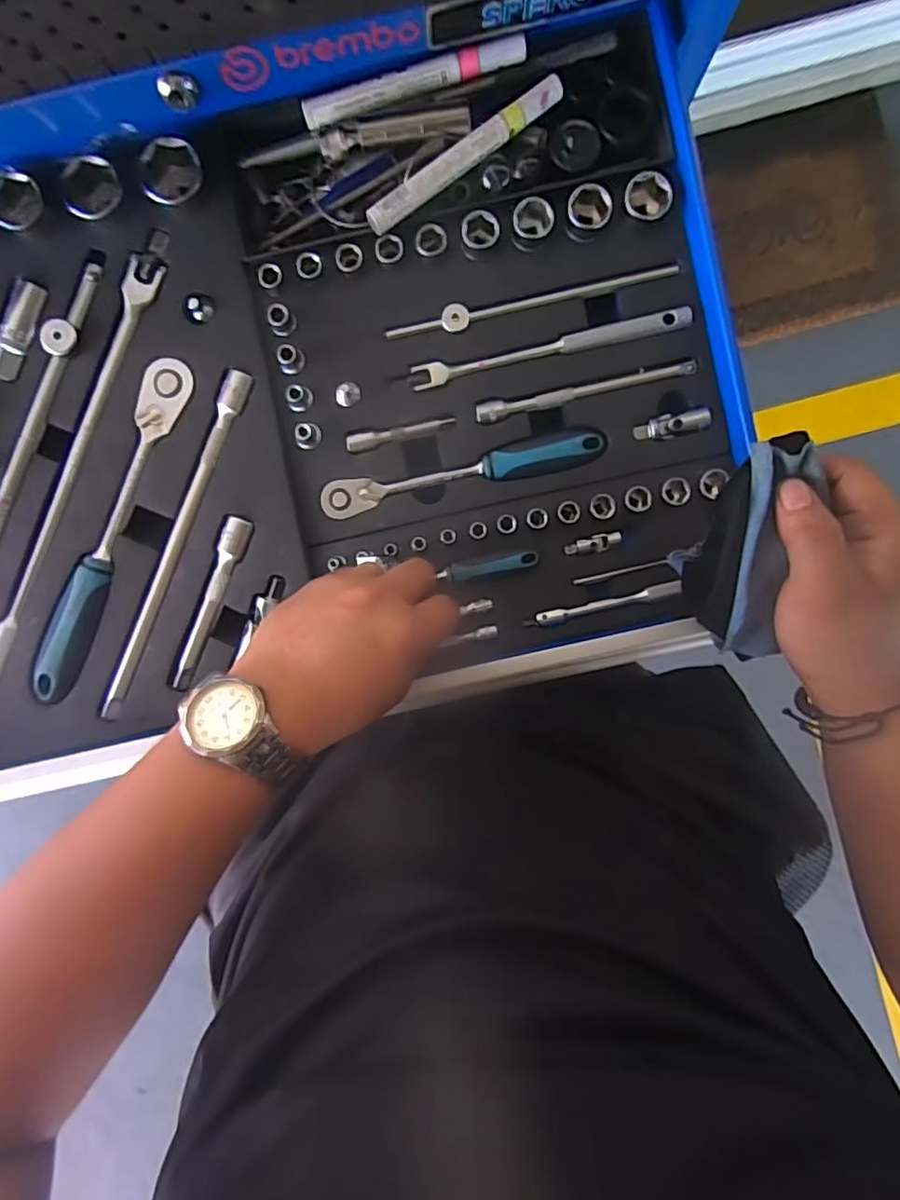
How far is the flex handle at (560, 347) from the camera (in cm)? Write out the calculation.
Opposite edges: (410, 381), (693, 318)
Actual span across the view ≈ 18.8 cm
Span in the image = √((693 - 410)² + (381 - 318)²) = 290 px
Focal length ≈ 570 px
Distance = focal length × actual span / span in the image = 570 × 18.8 / 290 = 37.0 cm
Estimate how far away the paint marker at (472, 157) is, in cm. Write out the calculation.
Opposite edges: (370, 226), (562, 84)
Actual span across the view ≈ 15.0 cm
Span in the image = √((562 - 370)² + (226 - 84)²) = 239 px
Distance = focal length × actual span / span in the image = 570 × 15.0 / 239 = 35.8 cm
